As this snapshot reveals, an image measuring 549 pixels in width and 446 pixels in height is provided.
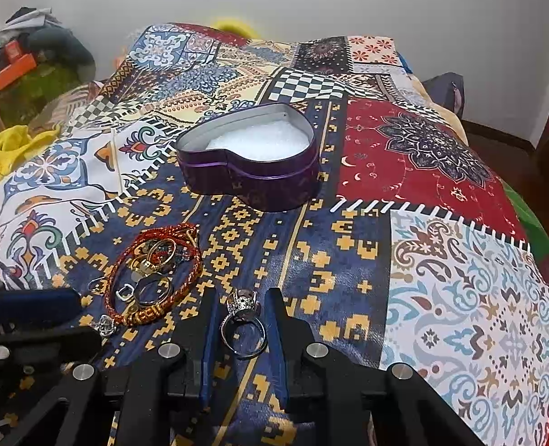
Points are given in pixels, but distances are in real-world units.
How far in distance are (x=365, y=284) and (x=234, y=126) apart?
16.0cm

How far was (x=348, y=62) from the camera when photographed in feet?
1.89

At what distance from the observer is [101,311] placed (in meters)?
0.12

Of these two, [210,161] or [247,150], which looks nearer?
[210,161]

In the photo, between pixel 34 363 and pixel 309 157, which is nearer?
pixel 34 363

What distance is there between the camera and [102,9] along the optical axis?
3.320 feet

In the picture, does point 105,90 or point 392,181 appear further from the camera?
point 105,90

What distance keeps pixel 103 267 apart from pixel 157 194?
7.5 cm

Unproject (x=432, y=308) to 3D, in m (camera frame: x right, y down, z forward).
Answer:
(0.074, 0.038, 0.110)

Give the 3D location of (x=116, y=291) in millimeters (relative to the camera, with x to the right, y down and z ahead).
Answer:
(-85, 38, 132)

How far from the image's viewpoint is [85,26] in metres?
1.07

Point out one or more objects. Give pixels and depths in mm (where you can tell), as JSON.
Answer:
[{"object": "patchwork bedspread", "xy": [450, 246], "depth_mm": 131}, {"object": "silver stone ring", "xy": [243, 323]}]

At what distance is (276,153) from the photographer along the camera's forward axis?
18.7 cm

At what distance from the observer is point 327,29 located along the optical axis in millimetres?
1132

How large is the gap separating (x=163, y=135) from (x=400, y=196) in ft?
0.75

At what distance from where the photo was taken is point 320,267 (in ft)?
0.45

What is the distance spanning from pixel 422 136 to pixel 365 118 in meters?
0.06

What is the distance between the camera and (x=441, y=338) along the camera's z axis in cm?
10.0
